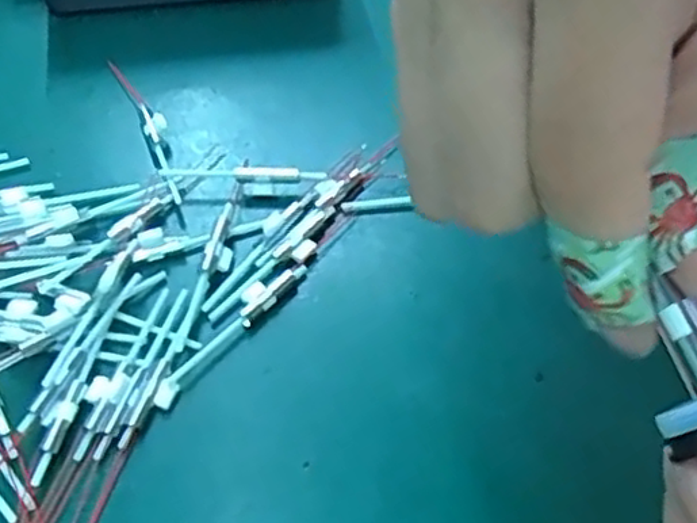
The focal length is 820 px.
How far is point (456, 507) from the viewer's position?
9.03 inches

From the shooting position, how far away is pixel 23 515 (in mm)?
230

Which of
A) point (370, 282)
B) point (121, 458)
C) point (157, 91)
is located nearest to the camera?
point (121, 458)

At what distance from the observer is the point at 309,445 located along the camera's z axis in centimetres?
24.5

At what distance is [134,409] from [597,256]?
0.163m

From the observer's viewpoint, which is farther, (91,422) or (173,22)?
(173,22)

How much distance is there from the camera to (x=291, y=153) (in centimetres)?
31.7

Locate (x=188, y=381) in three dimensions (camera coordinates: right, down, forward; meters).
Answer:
(-0.049, 0.037, 0.255)

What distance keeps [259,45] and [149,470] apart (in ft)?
0.654

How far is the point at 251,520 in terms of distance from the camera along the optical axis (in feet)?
0.759

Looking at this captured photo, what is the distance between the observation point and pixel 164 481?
0.780ft

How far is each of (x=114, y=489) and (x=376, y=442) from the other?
0.076 metres

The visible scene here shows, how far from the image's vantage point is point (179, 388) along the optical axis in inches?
9.98

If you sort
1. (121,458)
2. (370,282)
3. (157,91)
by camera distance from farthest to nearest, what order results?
(157,91) > (370,282) > (121,458)

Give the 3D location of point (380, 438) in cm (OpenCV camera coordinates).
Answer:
(1.0, 5.3, 24.7)

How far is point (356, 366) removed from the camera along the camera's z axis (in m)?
0.265

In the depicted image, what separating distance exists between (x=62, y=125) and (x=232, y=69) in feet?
0.237

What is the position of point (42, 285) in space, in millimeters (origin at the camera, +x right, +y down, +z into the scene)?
(-98, 8, 271)

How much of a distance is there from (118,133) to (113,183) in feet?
0.097

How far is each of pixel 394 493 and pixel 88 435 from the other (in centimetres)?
9.0

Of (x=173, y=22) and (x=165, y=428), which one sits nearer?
(x=165, y=428)

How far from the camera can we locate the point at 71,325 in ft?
0.854

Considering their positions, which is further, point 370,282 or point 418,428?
point 370,282
